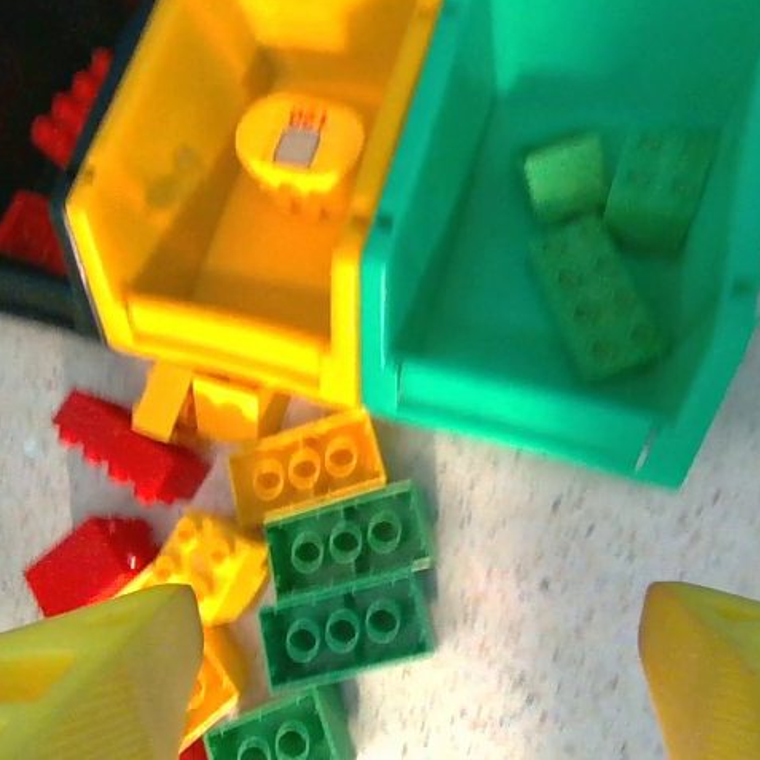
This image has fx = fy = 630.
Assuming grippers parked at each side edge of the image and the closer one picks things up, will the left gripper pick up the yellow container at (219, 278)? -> Yes
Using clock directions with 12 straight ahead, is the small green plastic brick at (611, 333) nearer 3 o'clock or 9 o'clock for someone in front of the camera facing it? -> 9 o'clock
